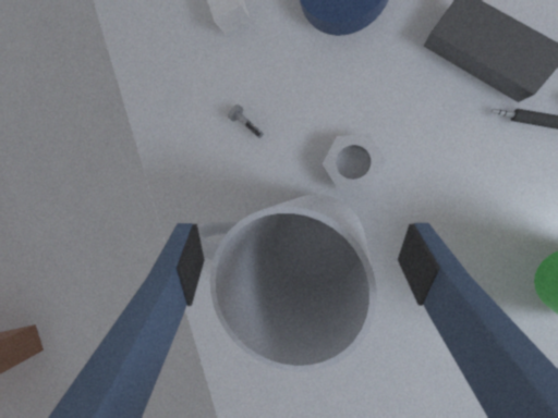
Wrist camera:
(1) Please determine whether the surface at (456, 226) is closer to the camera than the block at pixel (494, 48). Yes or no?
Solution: No
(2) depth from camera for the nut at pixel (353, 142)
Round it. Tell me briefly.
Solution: About 8 in.
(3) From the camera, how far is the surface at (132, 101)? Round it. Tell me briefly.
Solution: Approximately 11 in.
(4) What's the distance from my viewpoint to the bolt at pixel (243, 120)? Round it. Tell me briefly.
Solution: Around 9 in.
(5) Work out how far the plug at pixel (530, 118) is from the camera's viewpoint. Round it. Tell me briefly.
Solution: 8 in or so.
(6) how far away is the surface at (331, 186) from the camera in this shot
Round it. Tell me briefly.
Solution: Around 9 in.
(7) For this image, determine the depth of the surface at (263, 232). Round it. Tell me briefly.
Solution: About 8 in from the camera.
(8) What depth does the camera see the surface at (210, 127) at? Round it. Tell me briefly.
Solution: 10 in or so.
